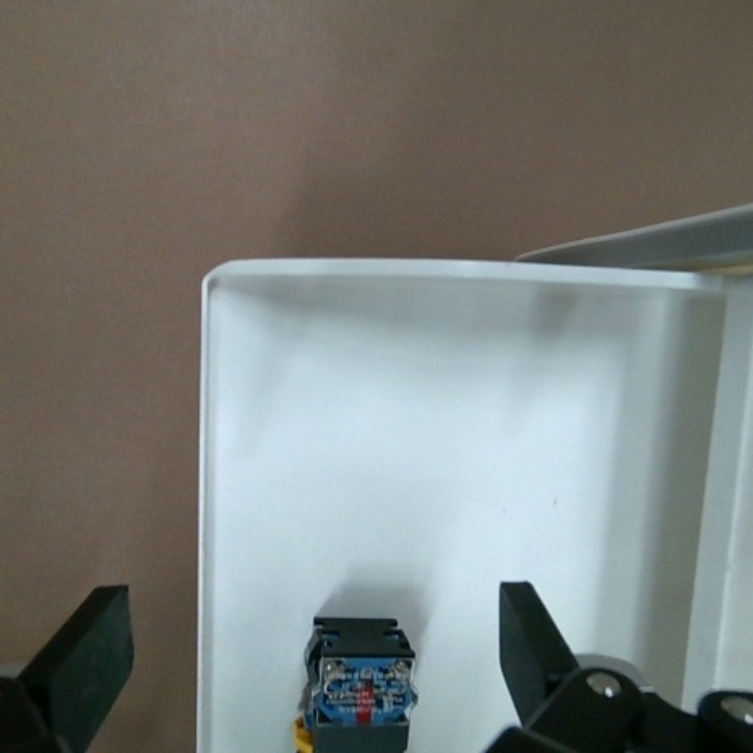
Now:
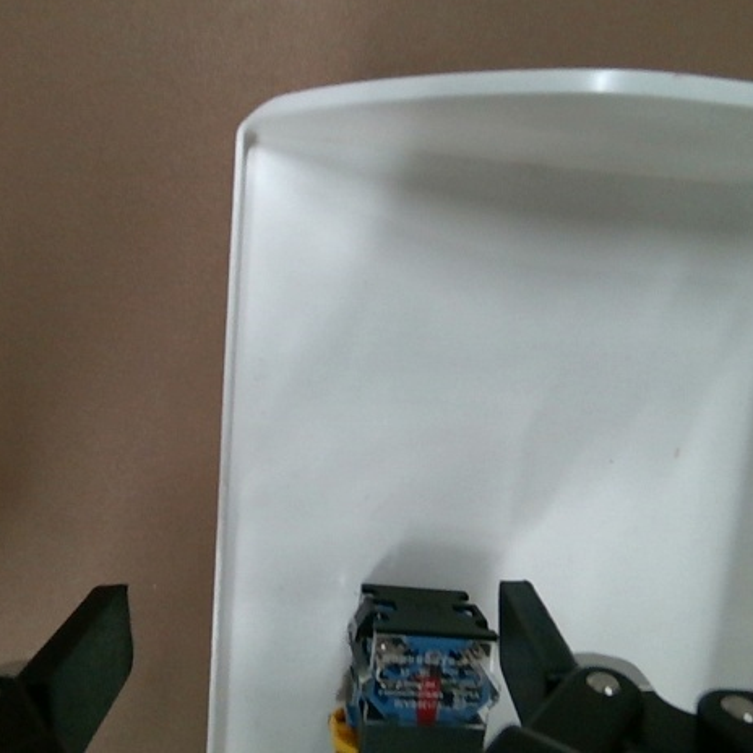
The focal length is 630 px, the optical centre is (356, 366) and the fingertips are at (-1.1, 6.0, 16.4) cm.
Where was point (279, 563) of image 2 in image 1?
[249, 605]
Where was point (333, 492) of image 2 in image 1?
[288, 547]
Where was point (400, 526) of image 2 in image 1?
[341, 571]
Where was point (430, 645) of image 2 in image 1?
[365, 663]
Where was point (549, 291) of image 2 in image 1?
[448, 386]
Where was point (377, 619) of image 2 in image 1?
[324, 645]
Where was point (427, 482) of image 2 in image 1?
[361, 536]
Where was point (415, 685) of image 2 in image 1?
[354, 695]
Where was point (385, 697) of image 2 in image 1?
[331, 705]
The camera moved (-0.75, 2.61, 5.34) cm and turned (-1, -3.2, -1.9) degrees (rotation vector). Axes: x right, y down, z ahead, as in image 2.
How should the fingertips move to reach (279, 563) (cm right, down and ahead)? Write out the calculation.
In image 1: (249, 605)
Lens distortion: small
With the camera's turn undone = (249, 605) rotated by (1, 3.2, 1.9) degrees = (278, 588)
Parallax in y = 588 - 563 = 25 px
Pixels from centre = 588 - 366 = 222 px
Depth = (focal length * move down - pixels from centre * move ahead) / parallax = (630 * 2.61 - 222 * 5.34) / 25 = (1644.3 - 1185.48) / 25 = 458.82 / 25 = 18.4 cm
Right of the camera = (x - centre x) * depth / focal length = (279 - 356) * 18.4 / 630 = -2.2 cm
Down from the camera = (y - centre y) * depth / focal length = (563 - 366) * 18.4 / 630 = 5.8 cm
From the fingertips = (right, down, depth) - fingertips = (-2.2, 5.8, 18.4) - (-1.1, 6.0, 16.4) = (-1.1, -0.2, 2.0) cm
Between the fingers? no
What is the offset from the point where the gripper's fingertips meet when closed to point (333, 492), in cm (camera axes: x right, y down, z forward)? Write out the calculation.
In image 1: (288, 547)
Lens distortion: small
With the camera's turn undone = (288, 547) rotated by (1, 3.2, 1.9) degrees = (318, 533)
Parallax in y = 533 - 492 = 41 px
Pixels from centre = 533 - 366 = 167 px
Depth = (focal length * move down - pixels from centre * move ahead) / parallax = (630 * 2.61 - 167 * 5.34) / 41 = (1644.3 - 891.78) / 41 = 752.52 / 41 = 18.4 cm
Right of the camera = (x - centre x) * depth / focal length = (333 - 356) * 18.4 / 630 = -0.7 cm
Down from the camera = (y - centre y) * depth / focal length = (492 - 366) * 18.4 / 630 = 3.7 cm
From the fingertips = (right, down, depth) - fingertips = (-0.7, 3.7, 18.4) - (-1.1, 6.0, 16.4) = (0.4, -2.3, 2.0) cm
Between the fingers? no
